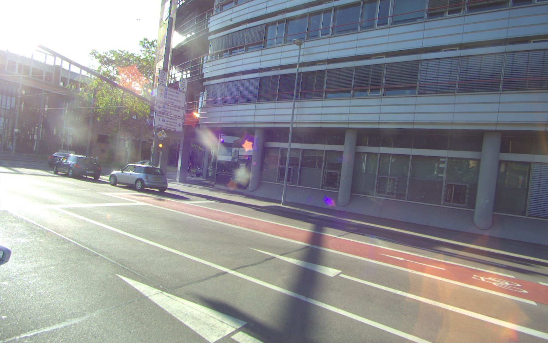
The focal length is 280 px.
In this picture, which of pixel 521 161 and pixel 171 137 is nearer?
pixel 521 161

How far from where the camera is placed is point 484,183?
38.5ft

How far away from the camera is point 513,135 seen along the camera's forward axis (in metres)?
12.0

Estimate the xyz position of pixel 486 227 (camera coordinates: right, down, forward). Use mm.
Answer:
(8717, 1930, 11602)

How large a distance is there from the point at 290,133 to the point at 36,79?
65.1 meters

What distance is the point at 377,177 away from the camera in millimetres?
14584

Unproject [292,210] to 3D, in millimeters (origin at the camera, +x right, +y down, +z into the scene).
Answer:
(852, 1473, 13891)

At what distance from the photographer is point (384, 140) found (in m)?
14.6

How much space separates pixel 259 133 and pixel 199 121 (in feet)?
17.9

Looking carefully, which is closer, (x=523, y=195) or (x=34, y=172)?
(x=523, y=195)

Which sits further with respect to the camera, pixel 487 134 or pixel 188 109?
pixel 188 109

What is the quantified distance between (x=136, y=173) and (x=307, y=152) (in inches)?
388

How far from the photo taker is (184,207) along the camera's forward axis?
11.0 metres

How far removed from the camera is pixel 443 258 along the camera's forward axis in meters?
7.80

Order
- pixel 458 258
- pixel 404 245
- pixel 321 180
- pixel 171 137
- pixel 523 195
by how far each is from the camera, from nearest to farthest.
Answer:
1. pixel 458 258
2. pixel 404 245
3. pixel 523 195
4. pixel 321 180
5. pixel 171 137

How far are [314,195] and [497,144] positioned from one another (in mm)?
8483

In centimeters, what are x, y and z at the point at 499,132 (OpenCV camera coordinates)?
(920, -183, 1158)

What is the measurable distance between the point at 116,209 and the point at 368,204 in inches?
439

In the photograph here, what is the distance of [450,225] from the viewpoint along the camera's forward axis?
40.0ft

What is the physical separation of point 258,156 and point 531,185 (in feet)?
43.6

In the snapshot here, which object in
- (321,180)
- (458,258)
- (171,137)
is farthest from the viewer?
(171,137)

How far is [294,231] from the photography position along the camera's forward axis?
894cm

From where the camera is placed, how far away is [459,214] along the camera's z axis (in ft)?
40.9
